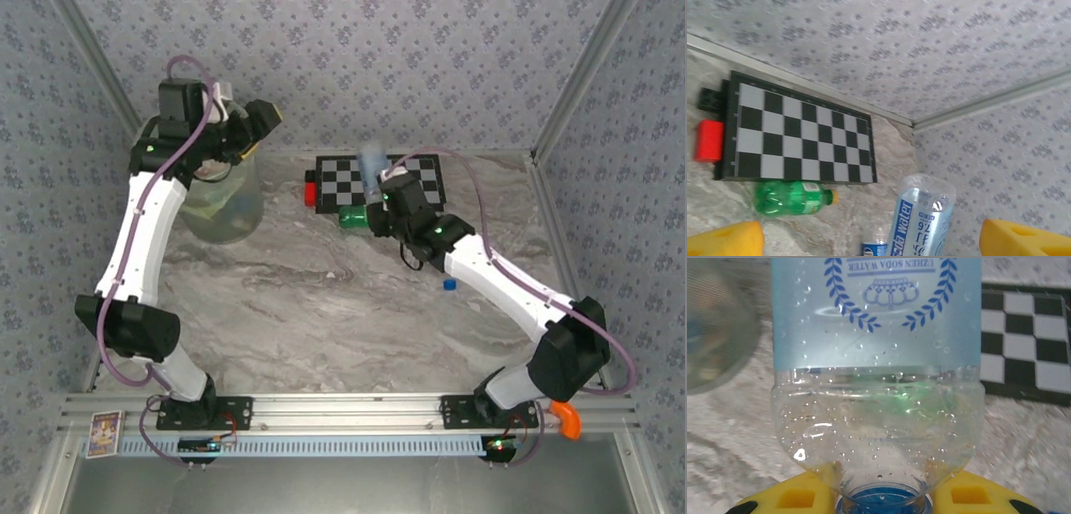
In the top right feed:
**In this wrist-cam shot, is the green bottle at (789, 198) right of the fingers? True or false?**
False.

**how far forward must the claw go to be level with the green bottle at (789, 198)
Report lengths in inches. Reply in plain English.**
The green bottle at (789, 198) lies ahead of the gripper tips, along the gripper axis, by 10.7 in.

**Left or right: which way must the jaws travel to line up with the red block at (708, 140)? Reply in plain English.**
Aligning the TCP with the red block at (708, 140) requires a shift to the left.

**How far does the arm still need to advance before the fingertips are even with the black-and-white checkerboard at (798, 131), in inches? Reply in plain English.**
Moving straight along its axis, the tool tip reaches the level of the black-and-white checkerboard at (798, 131) after 15.0 in.

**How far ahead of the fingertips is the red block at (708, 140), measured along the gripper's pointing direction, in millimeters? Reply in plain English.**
The approach-axis offset between the TCP and the red block at (708, 140) is 269 mm.

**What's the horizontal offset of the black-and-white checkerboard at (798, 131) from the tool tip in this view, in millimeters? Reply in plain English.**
The left-right offset of the black-and-white checkerboard at (798, 131) with respect to the end effector is 139 mm to the left.

